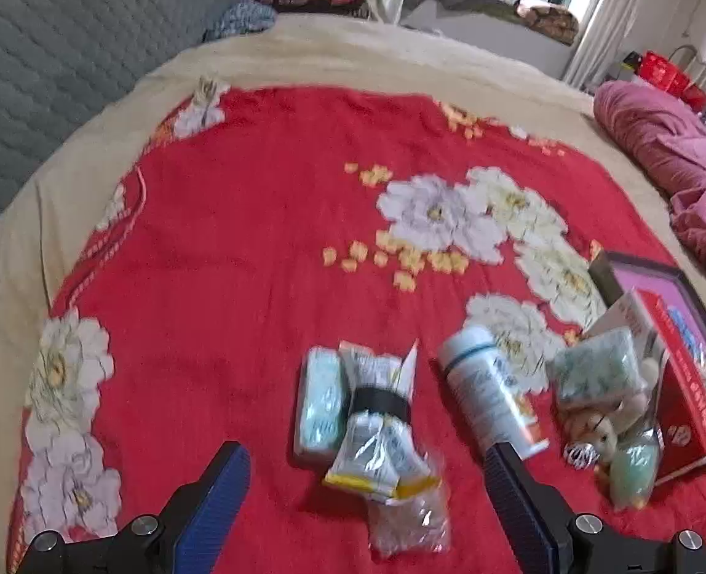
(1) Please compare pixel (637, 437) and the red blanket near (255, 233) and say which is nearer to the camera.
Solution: Pixel (637, 437).
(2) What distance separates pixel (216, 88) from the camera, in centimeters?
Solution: Approx. 56.4cm.
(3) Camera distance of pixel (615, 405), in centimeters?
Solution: Approx. 24.9cm.
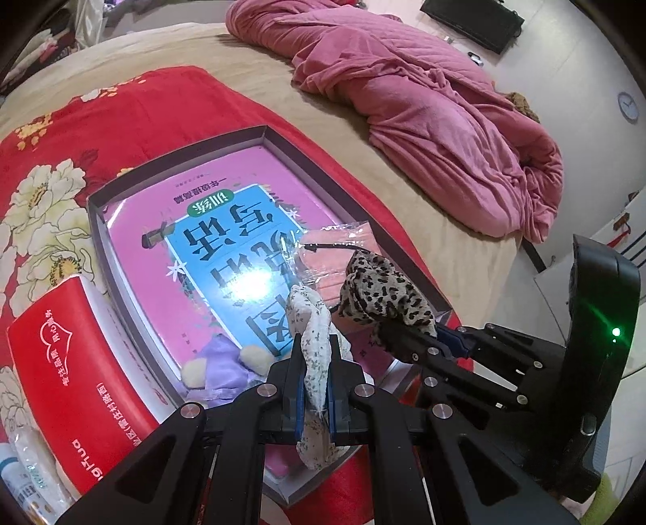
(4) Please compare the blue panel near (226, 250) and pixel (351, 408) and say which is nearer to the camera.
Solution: Pixel (351, 408).
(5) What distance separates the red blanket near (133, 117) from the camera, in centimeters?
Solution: Approx. 24.1cm.
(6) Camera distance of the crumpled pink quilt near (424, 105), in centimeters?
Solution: Approx. 30.2cm.
